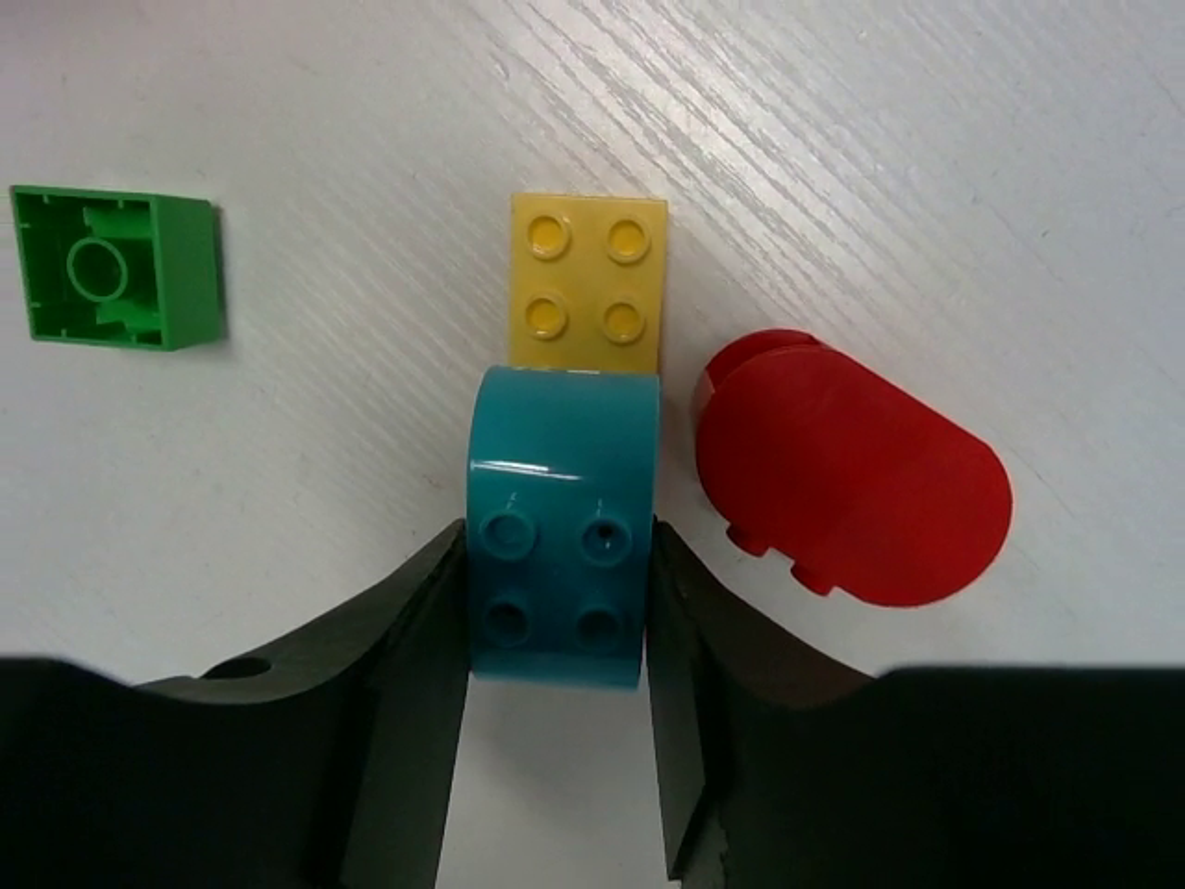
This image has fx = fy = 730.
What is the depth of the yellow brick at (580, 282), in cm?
15.7
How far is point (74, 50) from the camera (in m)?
0.16
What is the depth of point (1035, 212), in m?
0.15
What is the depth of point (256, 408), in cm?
17.8
